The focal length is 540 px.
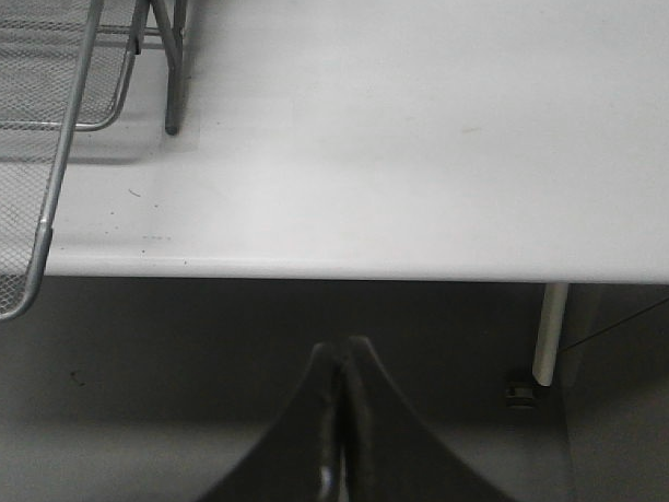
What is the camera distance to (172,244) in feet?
1.307

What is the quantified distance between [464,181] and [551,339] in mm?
633

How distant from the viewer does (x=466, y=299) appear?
1164mm

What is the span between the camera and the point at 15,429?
3.459 ft

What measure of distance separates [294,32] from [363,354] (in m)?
0.432

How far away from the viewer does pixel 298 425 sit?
80 mm

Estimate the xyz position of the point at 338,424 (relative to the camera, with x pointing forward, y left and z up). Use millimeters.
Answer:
(83, -1, -26)

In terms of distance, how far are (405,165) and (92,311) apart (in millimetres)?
918

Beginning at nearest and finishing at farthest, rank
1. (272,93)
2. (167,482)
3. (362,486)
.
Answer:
1. (362,486)
2. (272,93)
3. (167,482)

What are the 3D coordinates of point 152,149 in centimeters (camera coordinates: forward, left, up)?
(42.8, 14.4, 8.1)

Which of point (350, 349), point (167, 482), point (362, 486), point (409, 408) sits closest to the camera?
point (362, 486)

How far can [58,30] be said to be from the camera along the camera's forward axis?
456 millimetres

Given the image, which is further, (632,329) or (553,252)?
(632,329)

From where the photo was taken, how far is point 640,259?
0.406m

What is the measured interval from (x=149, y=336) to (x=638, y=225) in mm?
951

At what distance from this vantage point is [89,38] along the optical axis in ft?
1.036

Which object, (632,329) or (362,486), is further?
(632,329)

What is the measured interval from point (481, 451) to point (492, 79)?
0.814m

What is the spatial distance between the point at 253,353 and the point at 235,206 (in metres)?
0.745

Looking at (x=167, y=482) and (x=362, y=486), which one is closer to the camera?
(x=362, y=486)

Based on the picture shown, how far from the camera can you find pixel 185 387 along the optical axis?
108.4cm

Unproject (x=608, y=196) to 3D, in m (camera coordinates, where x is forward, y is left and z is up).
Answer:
(0.425, -0.215, 0.043)

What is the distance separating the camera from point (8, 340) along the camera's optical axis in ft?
3.651
